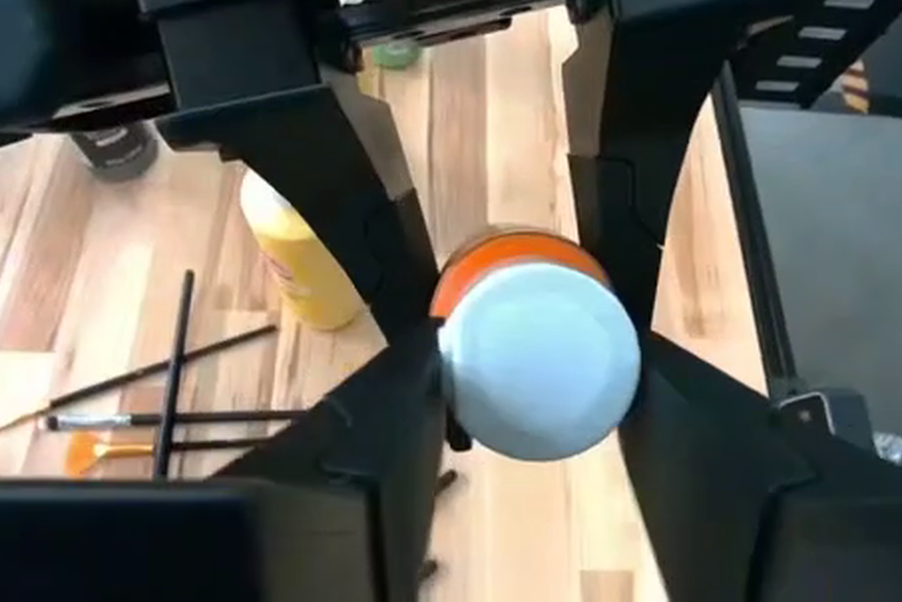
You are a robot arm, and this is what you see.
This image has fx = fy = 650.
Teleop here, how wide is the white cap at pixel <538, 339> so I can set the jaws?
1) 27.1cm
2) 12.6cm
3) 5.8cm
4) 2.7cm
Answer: 4) 2.7cm
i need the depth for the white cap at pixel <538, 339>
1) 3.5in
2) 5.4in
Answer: 1) 3.5in
